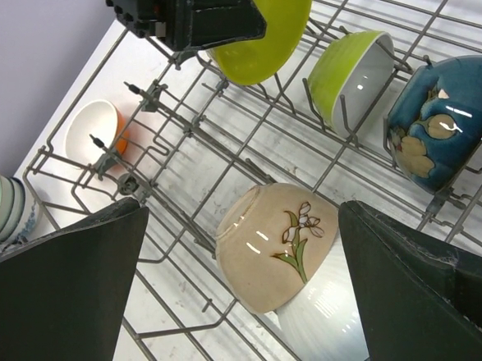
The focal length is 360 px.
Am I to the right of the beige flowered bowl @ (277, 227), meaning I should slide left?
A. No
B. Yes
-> A.
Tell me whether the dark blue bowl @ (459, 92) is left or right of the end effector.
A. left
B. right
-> B.
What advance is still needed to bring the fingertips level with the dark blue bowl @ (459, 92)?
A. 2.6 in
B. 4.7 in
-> B.
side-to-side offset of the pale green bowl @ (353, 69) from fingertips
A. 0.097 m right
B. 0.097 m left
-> A.
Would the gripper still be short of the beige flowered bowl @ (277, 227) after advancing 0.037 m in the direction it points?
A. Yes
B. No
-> A.
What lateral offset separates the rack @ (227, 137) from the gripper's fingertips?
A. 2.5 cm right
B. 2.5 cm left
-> B.
